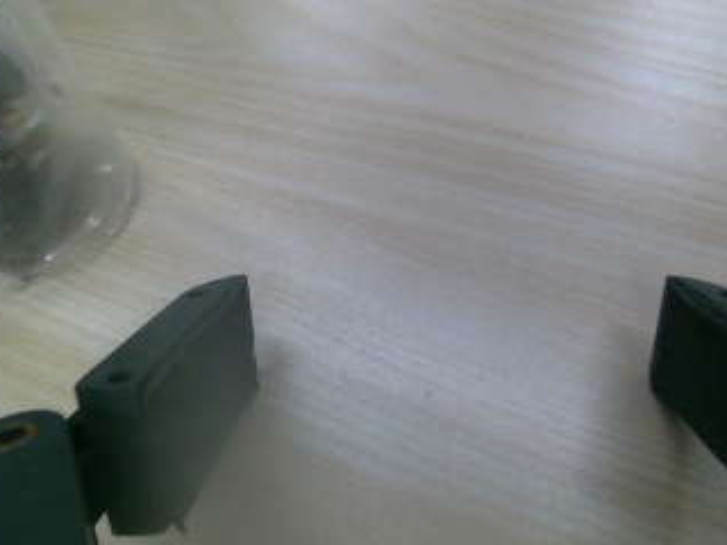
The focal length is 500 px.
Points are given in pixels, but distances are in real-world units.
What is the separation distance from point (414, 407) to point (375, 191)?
0.061 metres

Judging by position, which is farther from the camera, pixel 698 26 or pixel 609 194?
pixel 698 26

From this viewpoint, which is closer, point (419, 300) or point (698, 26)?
point (419, 300)

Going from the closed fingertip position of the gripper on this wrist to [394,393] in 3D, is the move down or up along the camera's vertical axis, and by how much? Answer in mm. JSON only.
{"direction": "down", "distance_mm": 22}

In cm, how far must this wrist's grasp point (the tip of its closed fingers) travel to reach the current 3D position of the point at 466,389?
2.1

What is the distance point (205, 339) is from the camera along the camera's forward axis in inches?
3.14

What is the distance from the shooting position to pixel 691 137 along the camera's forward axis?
139 millimetres

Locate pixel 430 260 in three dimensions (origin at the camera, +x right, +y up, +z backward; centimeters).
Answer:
(1.8, 0.3, -12.9)

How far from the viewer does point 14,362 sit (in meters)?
0.129

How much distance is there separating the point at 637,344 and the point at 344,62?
12.6 centimetres

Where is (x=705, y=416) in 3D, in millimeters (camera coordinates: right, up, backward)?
(56, -24, -76)

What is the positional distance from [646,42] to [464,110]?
71 mm

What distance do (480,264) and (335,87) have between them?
0.078m

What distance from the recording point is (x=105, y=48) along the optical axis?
0.596 feet

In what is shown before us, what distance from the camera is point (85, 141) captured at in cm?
14.2

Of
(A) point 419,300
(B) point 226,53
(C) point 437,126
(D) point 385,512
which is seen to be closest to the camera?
(D) point 385,512

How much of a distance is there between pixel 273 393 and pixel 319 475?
0.070 ft

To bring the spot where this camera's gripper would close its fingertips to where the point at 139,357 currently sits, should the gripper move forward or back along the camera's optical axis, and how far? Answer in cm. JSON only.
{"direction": "back", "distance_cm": 4.0}

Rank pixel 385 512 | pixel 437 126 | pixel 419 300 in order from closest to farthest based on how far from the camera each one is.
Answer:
1. pixel 385 512
2. pixel 419 300
3. pixel 437 126

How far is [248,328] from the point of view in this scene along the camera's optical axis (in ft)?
0.310

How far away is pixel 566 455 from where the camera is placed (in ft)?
0.338

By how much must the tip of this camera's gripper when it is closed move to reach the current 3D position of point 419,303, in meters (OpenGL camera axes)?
(-0.005, -0.001, -0.012)

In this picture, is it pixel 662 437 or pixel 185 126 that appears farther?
pixel 185 126

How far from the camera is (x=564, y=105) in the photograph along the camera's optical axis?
0.490 feet

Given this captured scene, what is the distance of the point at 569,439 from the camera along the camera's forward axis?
0.104 m

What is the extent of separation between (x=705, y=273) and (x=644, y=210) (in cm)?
2.3

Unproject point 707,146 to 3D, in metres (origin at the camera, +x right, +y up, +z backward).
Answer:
(0.102, 0.038, -0.137)
